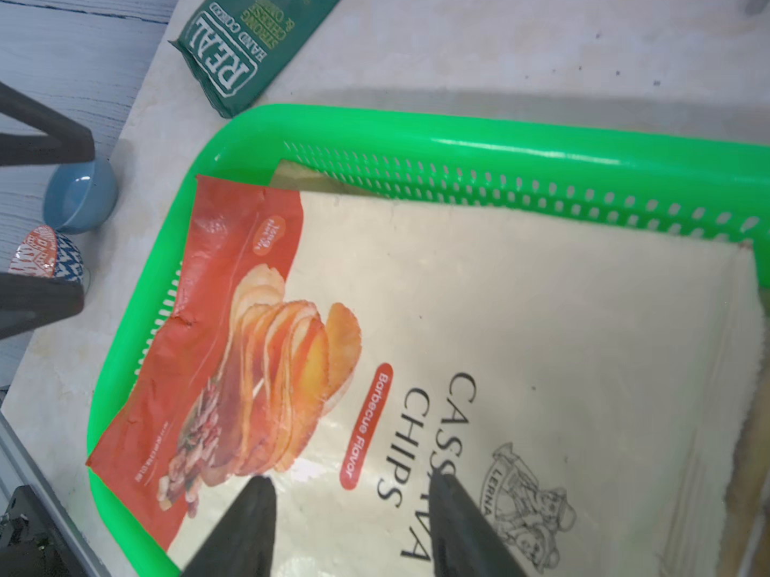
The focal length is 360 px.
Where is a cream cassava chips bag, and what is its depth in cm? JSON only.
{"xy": [383, 340], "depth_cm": 16.2}
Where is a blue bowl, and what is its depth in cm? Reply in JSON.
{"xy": [89, 204], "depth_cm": 44.6}
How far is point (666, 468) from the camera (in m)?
0.11
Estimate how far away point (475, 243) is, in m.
0.15
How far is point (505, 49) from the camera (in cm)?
27.2
